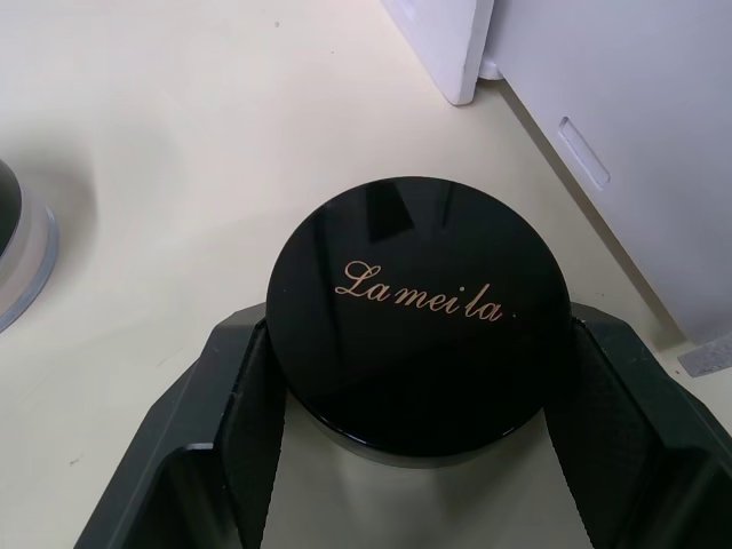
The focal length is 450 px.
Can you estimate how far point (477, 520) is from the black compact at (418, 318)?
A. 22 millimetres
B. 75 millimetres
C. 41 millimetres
C. 41 millimetres
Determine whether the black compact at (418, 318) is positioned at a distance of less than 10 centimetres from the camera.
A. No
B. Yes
B. Yes
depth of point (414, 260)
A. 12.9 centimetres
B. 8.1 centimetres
B. 8.1 centimetres
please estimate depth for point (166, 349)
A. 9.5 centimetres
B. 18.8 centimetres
A. 9.5 centimetres
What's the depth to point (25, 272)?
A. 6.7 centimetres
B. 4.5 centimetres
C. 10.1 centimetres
C. 10.1 centimetres
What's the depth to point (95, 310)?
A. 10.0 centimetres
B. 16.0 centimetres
A. 10.0 centimetres
